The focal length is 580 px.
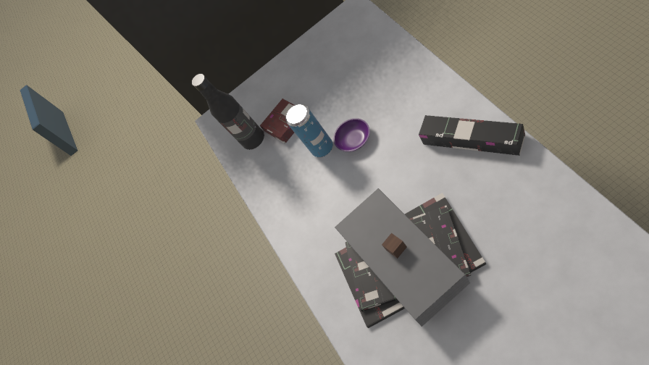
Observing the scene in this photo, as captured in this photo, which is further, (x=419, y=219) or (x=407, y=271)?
(x=419, y=219)

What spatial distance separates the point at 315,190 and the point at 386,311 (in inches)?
12.45

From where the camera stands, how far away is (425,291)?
0.973 meters

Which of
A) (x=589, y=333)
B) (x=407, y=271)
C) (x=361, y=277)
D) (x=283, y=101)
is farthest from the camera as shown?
(x=283, y=101)

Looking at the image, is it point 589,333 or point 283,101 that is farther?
point 283,101

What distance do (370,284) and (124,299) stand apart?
167.2 cm

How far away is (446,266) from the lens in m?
0.979

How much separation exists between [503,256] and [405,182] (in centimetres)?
24.6

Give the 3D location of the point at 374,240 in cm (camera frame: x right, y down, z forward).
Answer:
(9.1, 10.4, 105.6)

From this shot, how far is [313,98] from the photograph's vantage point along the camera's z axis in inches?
53.64

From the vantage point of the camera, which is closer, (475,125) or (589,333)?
(589,333)

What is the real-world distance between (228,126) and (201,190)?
131.3 centimetres

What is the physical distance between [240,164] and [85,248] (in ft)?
5.314

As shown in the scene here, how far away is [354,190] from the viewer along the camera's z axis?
3.931ft

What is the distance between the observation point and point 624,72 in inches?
79.51

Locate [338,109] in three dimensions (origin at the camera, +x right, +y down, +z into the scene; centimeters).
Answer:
(3.2, -16.4, 131.7)

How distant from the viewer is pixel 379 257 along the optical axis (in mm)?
1036

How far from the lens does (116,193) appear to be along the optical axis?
2.754 metres

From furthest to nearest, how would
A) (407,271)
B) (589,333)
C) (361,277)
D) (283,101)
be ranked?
(283,101), (361,277), (407,271), (589,333)

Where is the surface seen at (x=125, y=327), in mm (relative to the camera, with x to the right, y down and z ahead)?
(-802, 585, 2358)

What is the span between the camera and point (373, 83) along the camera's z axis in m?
1.313

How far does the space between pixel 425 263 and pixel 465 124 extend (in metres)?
0.295

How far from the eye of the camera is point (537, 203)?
1032 mm
